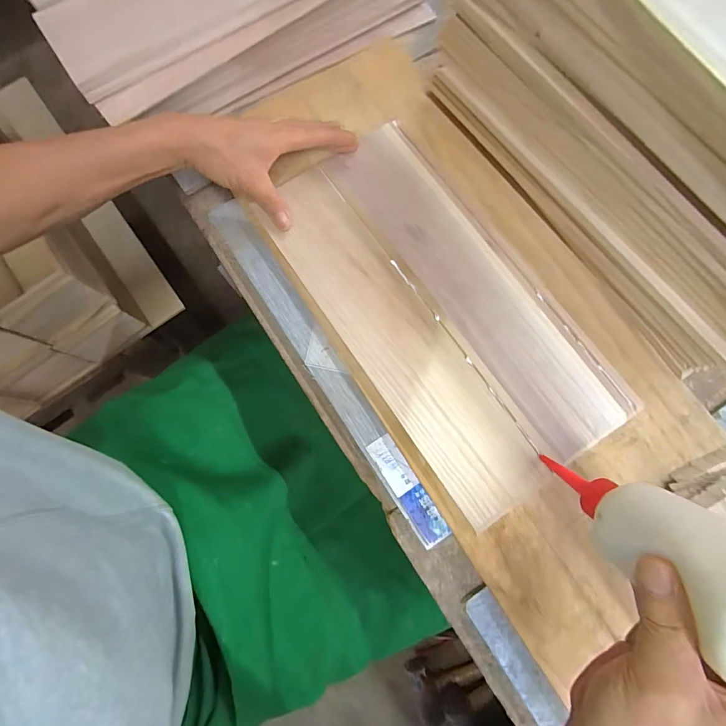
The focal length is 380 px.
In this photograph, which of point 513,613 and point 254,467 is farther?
point 254,467

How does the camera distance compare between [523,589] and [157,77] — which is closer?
[523,589]

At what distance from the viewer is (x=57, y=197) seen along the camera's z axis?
1.028ft

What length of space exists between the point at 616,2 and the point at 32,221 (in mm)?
443

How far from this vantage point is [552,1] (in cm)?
26.1

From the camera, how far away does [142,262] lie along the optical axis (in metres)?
0.639

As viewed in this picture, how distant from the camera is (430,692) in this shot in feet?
2.813

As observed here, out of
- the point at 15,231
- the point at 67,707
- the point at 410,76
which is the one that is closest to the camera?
the point at 67,707

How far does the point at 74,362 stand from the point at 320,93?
1.729 ft

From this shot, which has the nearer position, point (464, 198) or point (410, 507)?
point (410, 507)

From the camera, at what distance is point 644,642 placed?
0.190 m

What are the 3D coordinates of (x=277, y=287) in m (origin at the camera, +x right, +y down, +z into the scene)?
(-0.087, -0.076, 0.388)

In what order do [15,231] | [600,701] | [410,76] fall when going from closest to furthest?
1. [600,701]
2. [15,231]
3. [410,76]

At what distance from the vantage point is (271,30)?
0.385m

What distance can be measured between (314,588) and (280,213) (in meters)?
0.383

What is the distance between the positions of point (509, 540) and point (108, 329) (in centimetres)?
61.1

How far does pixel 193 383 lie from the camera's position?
429mm

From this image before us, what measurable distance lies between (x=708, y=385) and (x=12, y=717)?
21.35 inches

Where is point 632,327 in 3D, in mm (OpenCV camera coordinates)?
(259, -34, 366)

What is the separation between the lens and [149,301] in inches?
25.13

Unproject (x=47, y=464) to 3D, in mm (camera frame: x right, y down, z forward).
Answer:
(-219, 70, 264)

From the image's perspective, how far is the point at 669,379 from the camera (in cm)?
35.6

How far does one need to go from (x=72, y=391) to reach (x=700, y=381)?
0.854m
